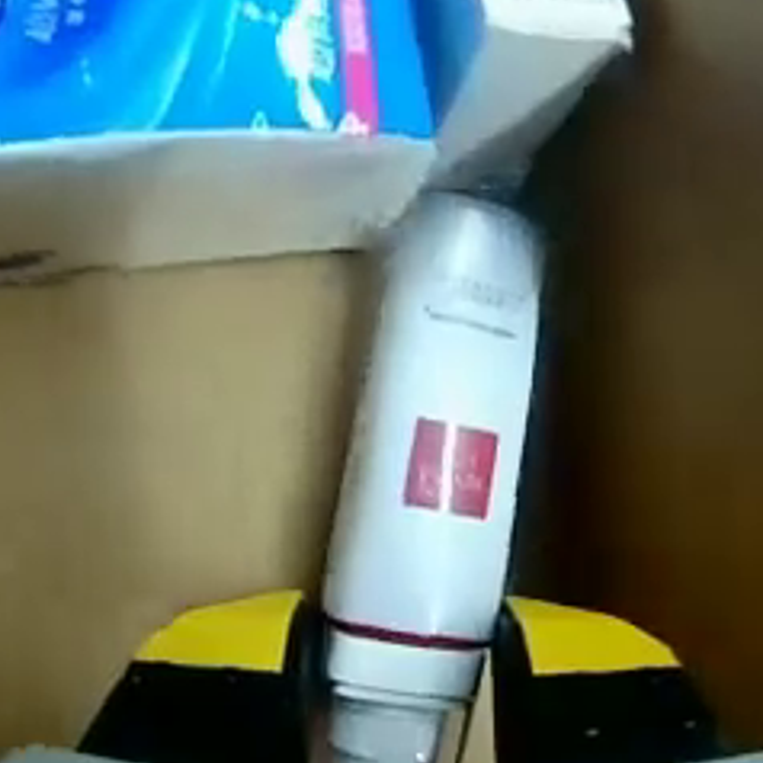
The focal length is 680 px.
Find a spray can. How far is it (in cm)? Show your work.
Location: (431, 482)
Opposite edges: (337, 507), (507, 540)
Span in pixels = sqrt((507 - 337)^2 + (540 - 507)^2) = 173 px
Actual span: about 3.0 cm
Depth = focal length * actual span / span in pixels = 680 * 3.0 / 173 = 11.8 cm
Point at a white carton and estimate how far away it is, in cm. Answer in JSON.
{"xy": [524, 4], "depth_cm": 9.9}
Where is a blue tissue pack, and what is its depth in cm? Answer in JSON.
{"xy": [145, 59], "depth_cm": 8.9}
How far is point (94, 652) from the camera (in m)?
0.117
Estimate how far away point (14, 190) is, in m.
0.096
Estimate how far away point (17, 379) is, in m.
0.128
